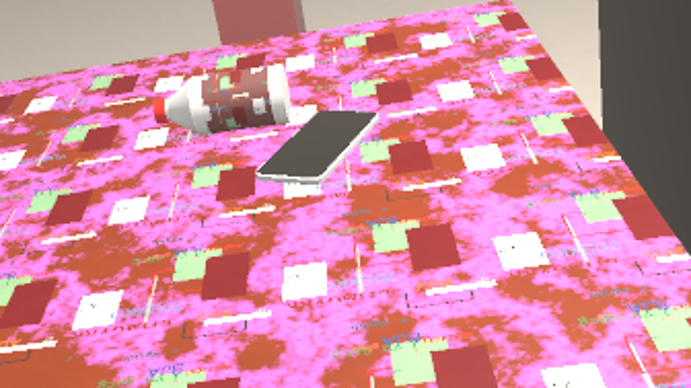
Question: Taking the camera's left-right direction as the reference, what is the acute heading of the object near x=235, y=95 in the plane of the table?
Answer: Approximately 0 degrees

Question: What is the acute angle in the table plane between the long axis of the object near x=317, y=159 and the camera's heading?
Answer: Approximately 28 degrees

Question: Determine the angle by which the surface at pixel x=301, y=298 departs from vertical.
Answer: Approximately 90 degrees

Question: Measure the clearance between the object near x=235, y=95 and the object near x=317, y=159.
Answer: Approximately 2 centimeters

